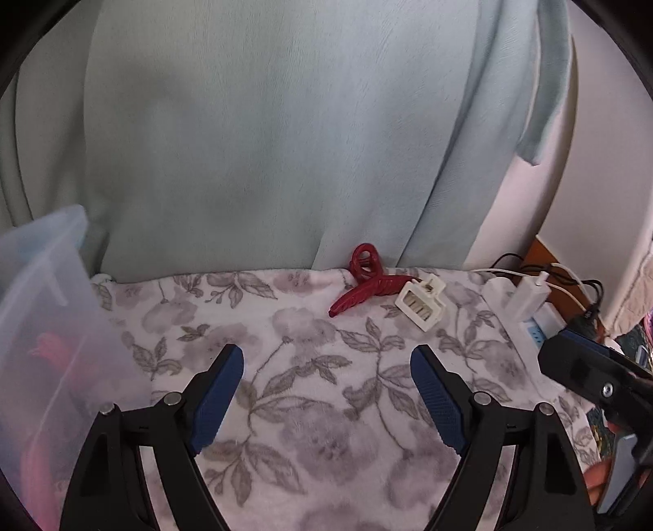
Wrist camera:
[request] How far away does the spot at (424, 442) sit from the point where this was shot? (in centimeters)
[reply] 16.3 cm.
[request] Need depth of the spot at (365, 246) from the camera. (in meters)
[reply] 0.278 m.
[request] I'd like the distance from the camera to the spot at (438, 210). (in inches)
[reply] 9.8 in.
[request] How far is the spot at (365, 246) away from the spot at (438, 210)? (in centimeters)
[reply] 9.3 cm.
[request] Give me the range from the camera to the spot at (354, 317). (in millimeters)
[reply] 263 mm.
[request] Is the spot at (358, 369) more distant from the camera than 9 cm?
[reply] Yes.
